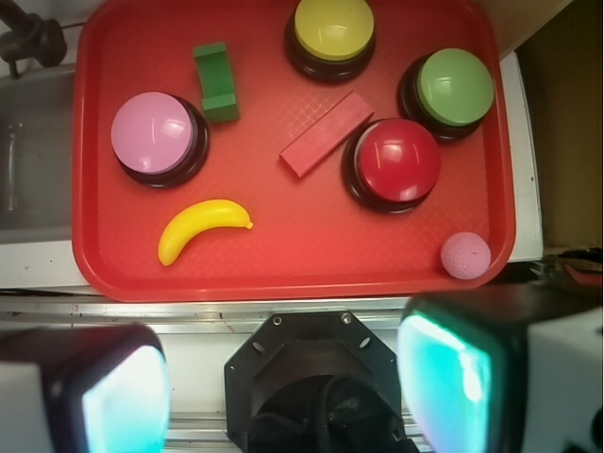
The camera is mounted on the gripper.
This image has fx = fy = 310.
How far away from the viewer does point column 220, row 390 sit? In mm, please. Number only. 282
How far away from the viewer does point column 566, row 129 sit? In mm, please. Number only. 295
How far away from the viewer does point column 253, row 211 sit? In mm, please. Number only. 292
